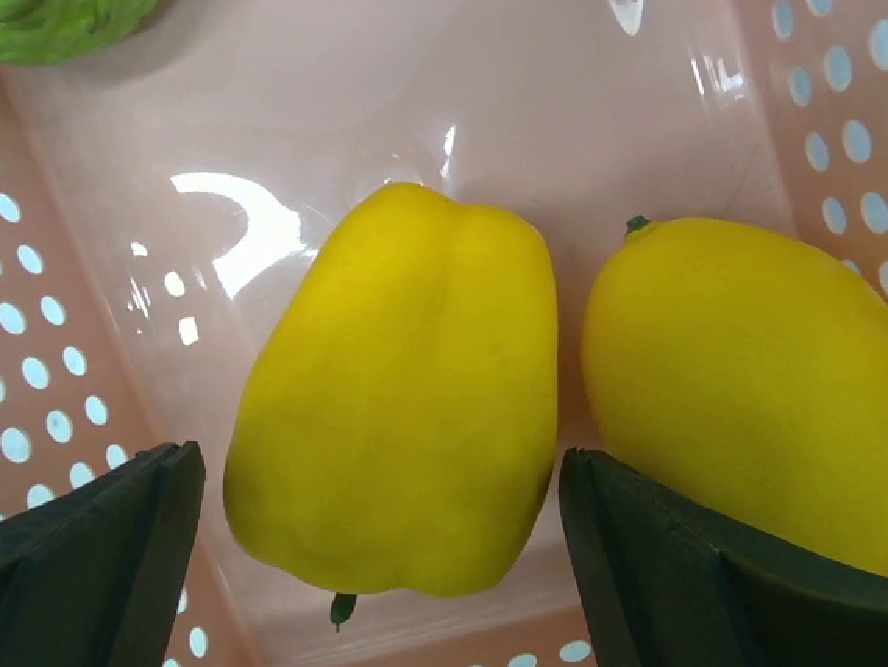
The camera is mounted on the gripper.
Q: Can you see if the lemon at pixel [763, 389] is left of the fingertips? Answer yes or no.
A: no
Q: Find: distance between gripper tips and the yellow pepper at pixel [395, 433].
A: 21 millimetres
